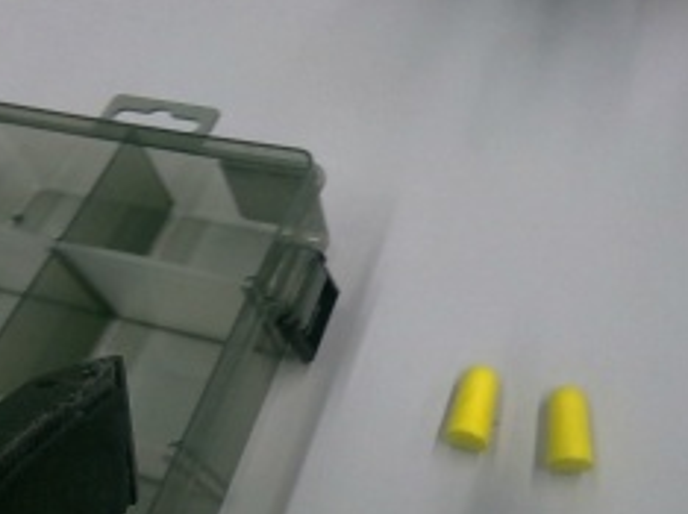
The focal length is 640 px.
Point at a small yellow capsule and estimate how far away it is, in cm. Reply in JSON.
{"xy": [477, 389], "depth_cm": 18.8}
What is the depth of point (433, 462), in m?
0.19
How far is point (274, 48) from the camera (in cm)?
28.8
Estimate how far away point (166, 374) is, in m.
0.21
